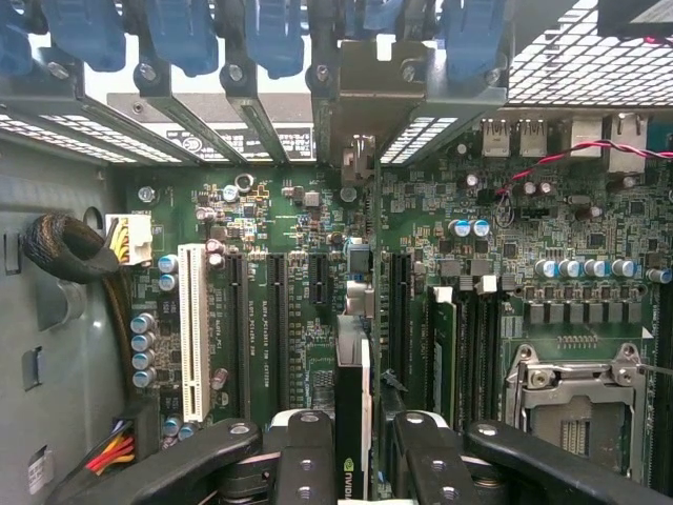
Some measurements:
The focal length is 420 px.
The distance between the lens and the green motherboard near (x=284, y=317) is 20.9 centimetres.
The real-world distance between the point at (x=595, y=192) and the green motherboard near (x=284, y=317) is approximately 17.2 centimetres.
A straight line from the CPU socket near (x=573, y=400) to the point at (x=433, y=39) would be 20.3 centimetres long.
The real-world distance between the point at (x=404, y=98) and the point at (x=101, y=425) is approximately 19.6 centimetres.
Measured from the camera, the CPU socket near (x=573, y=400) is 21.5 centimetres away.
